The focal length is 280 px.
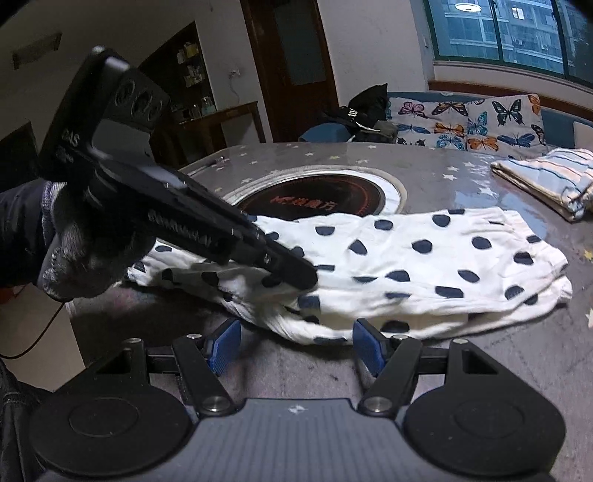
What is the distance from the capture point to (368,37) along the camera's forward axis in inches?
64.25

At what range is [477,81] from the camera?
5.406 ft

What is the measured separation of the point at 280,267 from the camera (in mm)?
169

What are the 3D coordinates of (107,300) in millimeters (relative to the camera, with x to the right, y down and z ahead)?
(-244, 57, 292)

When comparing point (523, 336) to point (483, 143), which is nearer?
point (523, 336)

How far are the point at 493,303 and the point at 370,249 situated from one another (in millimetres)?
125

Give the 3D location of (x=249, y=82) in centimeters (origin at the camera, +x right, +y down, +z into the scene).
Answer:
(-50.9, -191.8, 257.0)

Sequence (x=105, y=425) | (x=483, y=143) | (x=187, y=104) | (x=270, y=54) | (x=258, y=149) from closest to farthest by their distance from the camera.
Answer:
(x=105, y=425) < (x=258, y=149) < (x=483, y=143) < (x=270, y=54) < (x=187, y=104)

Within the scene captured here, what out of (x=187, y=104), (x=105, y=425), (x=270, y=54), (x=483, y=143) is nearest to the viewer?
(x=105, y=425)

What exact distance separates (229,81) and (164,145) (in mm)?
1774

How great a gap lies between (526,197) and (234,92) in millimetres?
3258

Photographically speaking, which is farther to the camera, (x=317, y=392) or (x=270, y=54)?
(x=270, y=54)

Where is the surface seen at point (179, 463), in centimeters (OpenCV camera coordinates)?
(-2.0, 3.6, 3.5)

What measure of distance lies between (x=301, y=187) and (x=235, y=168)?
0.883ft

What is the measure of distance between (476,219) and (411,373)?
0.249 metres

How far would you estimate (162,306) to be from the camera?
0.854 ft

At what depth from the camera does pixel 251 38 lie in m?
2.193

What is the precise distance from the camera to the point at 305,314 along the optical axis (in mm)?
189

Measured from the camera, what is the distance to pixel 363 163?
0.500m

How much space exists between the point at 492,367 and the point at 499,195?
366 millimetres

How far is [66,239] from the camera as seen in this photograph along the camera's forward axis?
13.0 centimetres

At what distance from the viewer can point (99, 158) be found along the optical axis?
11.4 centimetres

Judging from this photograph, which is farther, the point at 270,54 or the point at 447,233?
the point at 270,54
